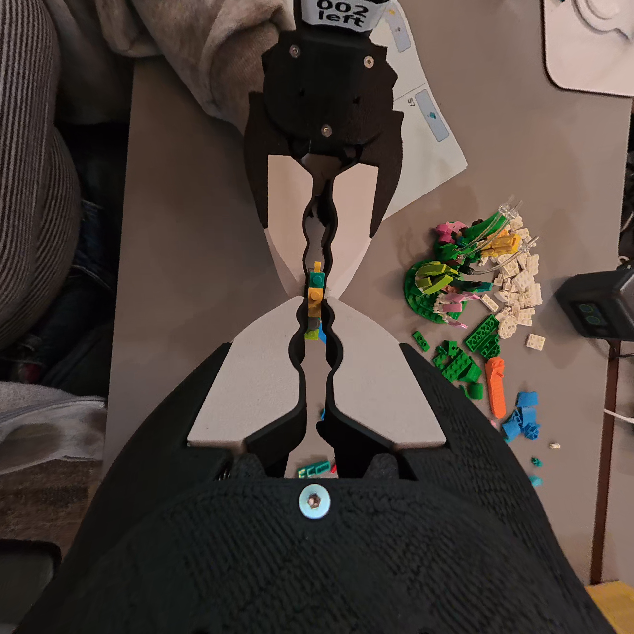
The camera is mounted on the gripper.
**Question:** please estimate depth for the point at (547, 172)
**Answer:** 32.6 centimeters

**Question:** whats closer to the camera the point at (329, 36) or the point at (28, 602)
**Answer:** The point at (329, 36)

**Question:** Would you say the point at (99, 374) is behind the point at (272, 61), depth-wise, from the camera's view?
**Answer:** Yes

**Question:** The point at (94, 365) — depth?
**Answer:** 32.3 centimeters

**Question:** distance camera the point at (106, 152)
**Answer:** 31.8 centimeters

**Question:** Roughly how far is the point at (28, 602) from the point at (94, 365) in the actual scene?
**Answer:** 21.3 centimeters

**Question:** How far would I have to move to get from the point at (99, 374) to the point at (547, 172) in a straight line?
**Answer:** 59.9 centimeters

